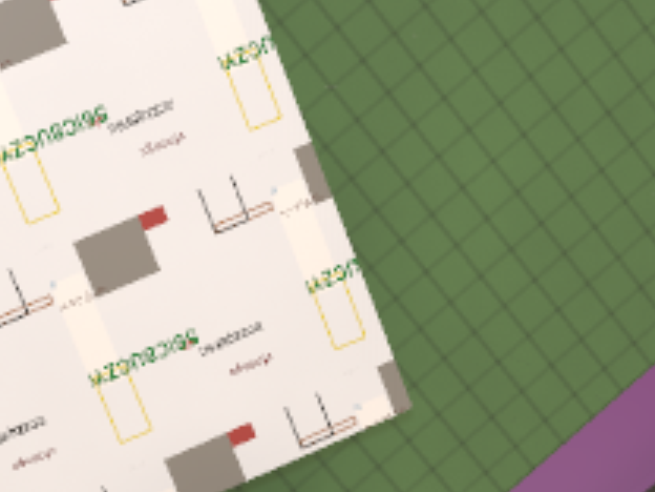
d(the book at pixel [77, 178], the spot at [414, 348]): 5 in
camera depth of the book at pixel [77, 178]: 16 in
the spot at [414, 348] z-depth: 18 in
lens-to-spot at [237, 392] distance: 17 in
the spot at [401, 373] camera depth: 18 in
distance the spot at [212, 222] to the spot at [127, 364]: 2 in
